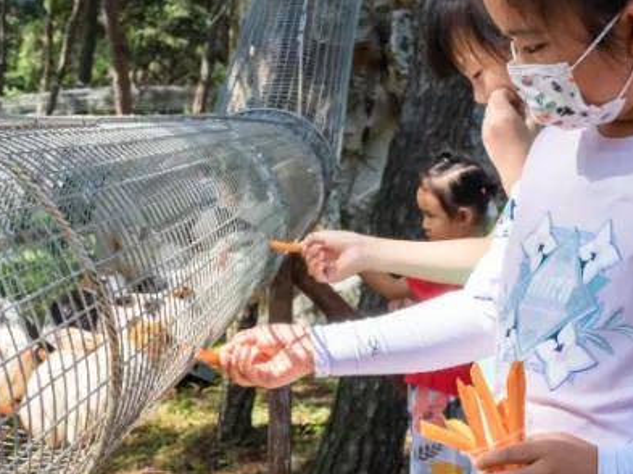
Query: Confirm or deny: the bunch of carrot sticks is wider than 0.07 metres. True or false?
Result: true
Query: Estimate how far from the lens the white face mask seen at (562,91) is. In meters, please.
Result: Somewhere near 1.26 metres.
